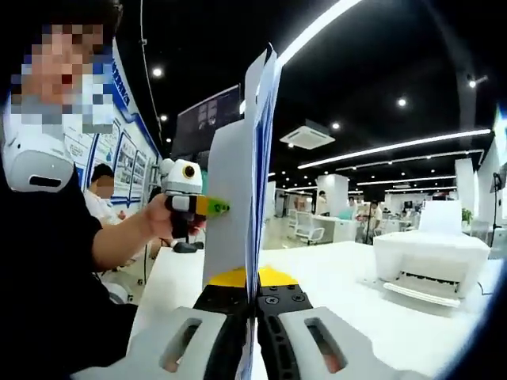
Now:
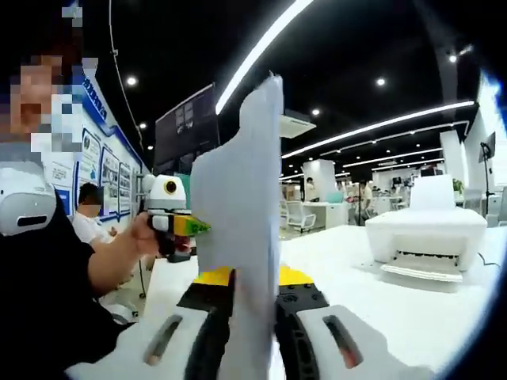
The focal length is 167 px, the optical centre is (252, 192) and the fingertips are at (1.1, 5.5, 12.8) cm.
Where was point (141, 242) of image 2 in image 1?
[154, 223]
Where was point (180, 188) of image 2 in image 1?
[198, 173]
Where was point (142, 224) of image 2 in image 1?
[158, 205]
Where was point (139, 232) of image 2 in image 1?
[154, 213]
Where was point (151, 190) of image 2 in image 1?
[169, 173]
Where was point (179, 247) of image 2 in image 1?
[191, 231]
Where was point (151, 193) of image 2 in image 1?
[169, 176]
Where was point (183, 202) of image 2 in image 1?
[199, 188]
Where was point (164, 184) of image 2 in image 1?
[183, 168]
